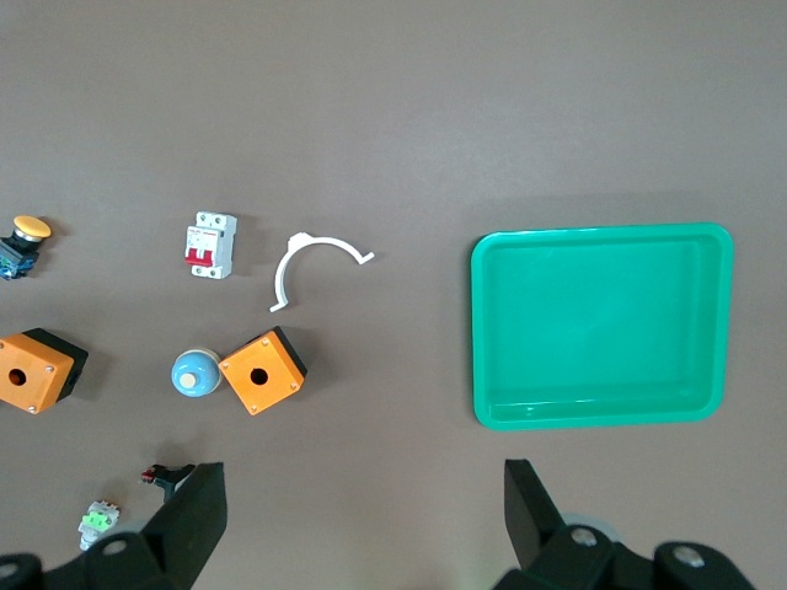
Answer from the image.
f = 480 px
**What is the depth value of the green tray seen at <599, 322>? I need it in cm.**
63.8 centimeters, roughly.

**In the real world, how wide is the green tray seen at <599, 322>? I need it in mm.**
I'd say 335 millimeters.

